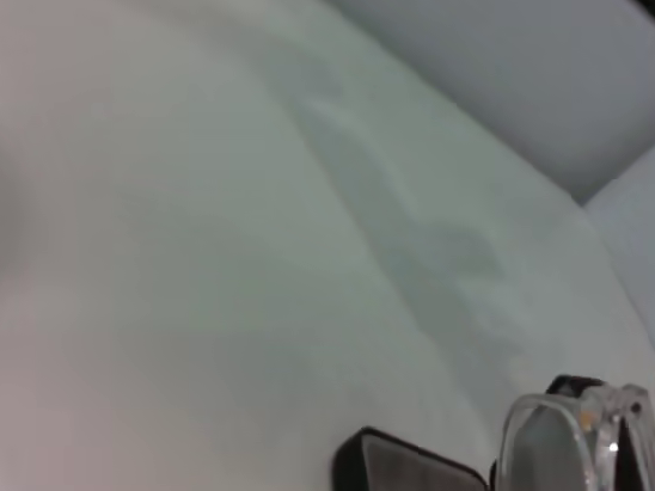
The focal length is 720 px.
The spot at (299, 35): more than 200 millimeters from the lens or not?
yes

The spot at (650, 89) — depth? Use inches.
24.9 inches

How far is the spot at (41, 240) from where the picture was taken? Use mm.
218 millimeters

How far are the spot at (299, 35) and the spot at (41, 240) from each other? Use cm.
32.3 centimeters

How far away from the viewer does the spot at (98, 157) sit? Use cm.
26.3 centimeters

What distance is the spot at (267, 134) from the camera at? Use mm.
366 millimeters

